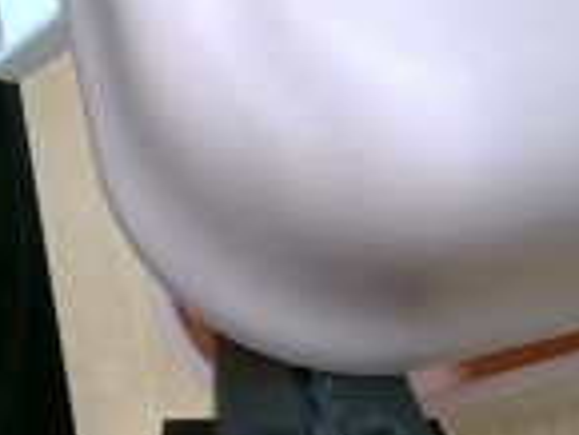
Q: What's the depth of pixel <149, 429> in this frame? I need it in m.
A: 0.238 m
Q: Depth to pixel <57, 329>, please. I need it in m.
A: 0.263 m
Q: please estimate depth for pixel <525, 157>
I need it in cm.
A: 7.8 cm
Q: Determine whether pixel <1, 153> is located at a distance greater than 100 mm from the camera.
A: Yes
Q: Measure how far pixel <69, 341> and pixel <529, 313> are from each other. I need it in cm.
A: 18.3 cm
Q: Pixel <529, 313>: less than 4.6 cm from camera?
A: No
